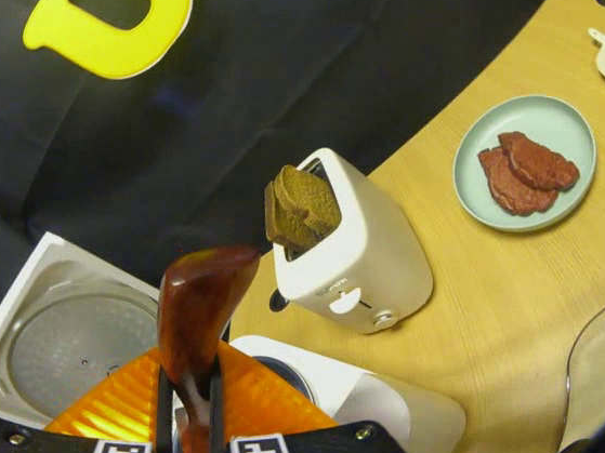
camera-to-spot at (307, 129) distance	0.68 m
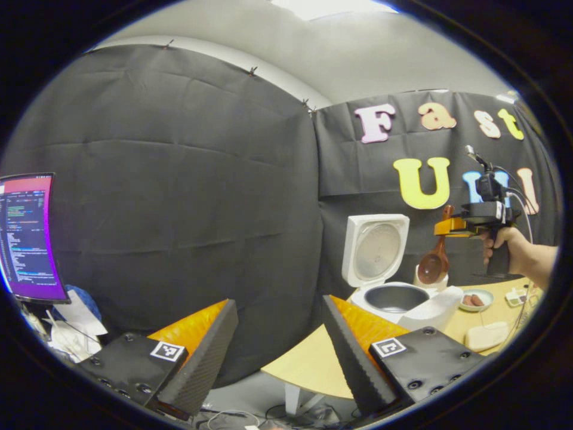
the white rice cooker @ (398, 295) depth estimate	0.55 m
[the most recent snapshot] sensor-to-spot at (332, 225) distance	1.23 m
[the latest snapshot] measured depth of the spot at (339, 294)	1.13 m
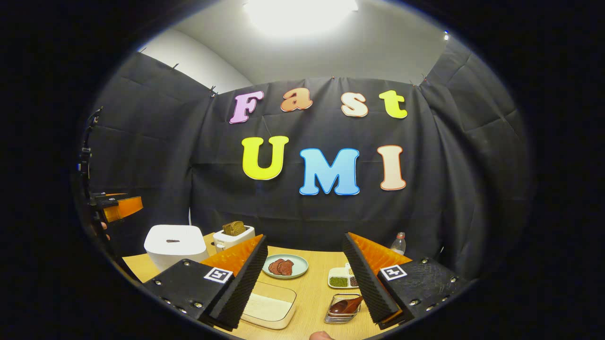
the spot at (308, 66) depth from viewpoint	1.93 m
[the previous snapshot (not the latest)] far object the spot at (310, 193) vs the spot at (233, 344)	The spot at (310, 193)
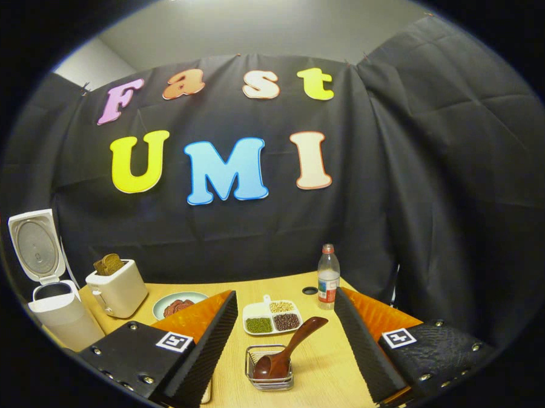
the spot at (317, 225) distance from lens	0.84 m
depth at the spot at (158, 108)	0.74 m
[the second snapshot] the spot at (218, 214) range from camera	0.74 m
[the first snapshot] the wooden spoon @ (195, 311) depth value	0.09 m
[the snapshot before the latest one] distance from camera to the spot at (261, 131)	1.00 m
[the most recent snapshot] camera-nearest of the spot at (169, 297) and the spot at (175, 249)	The spot at (169, 297)
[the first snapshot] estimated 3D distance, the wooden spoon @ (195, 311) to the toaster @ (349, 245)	0.26 m
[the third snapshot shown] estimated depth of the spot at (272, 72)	2.04 m
